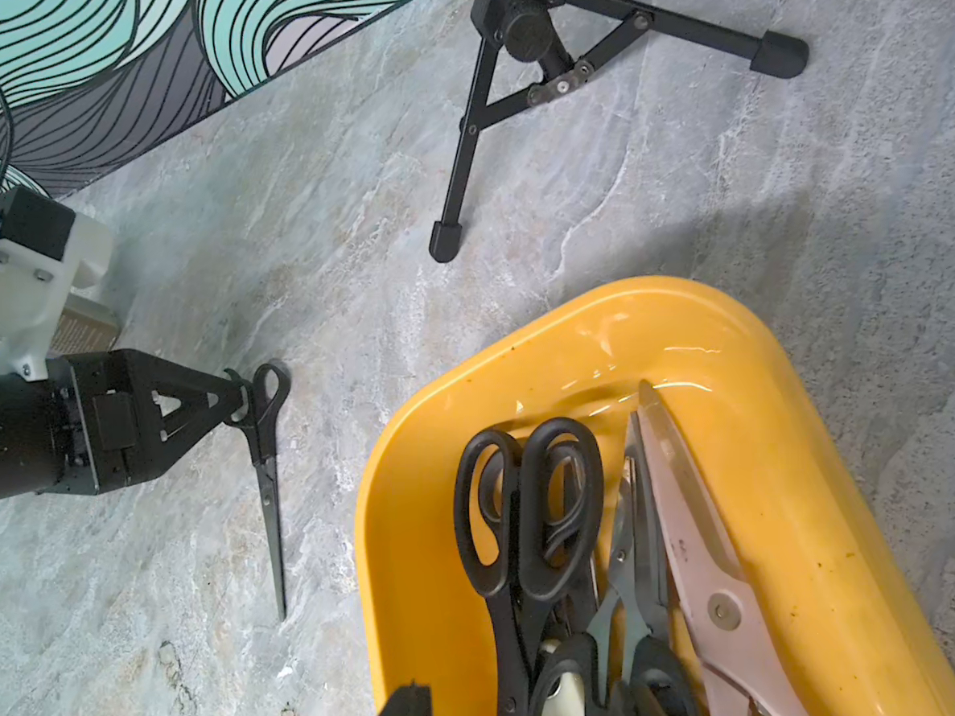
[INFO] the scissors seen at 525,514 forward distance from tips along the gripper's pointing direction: 4.3in
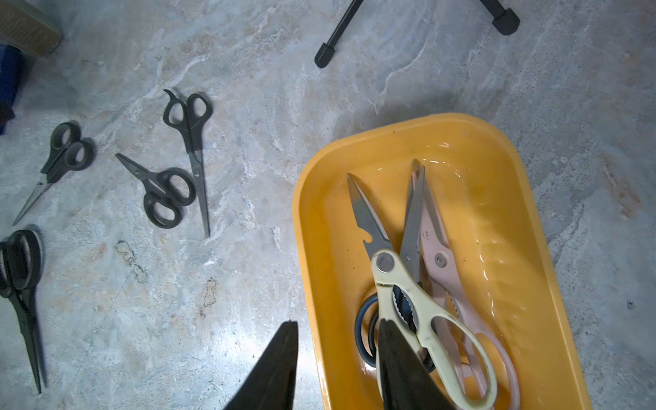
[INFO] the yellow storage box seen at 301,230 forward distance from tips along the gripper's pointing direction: 3.3in
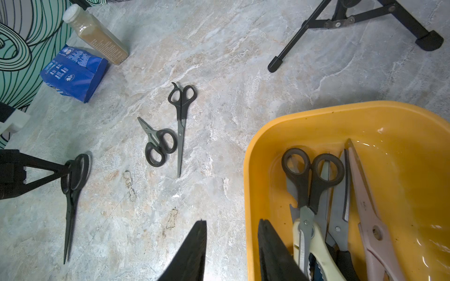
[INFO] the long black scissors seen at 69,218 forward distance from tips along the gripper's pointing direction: 5.0in
